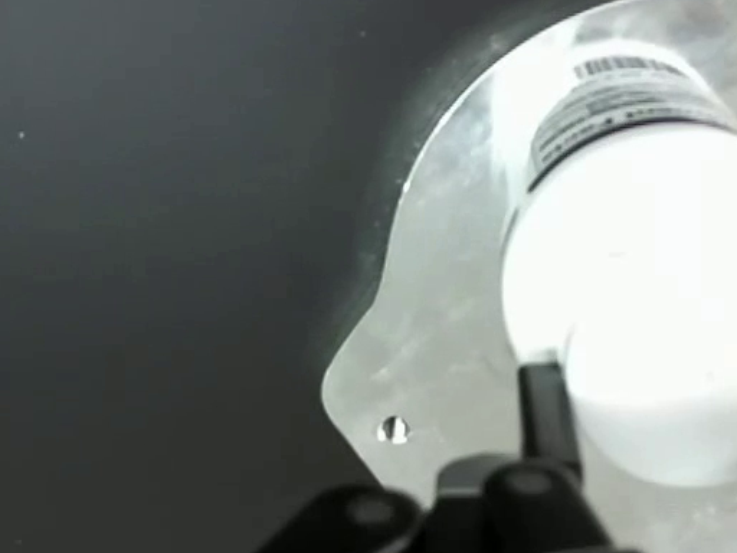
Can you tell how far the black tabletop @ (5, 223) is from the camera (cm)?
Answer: The black tabletop @ (5, 223) sits about 28.4 centimetres away.
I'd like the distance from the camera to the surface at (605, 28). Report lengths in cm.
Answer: Approximately 23.1 centimetres.
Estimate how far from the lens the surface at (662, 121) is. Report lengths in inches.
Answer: It's about 6.8 inches away.
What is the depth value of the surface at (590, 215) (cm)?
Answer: Somewhere near 16.4 centimetres.
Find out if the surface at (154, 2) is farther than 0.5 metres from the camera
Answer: no
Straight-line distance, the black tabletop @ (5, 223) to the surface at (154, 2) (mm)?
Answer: Roughly 71 millimetres.
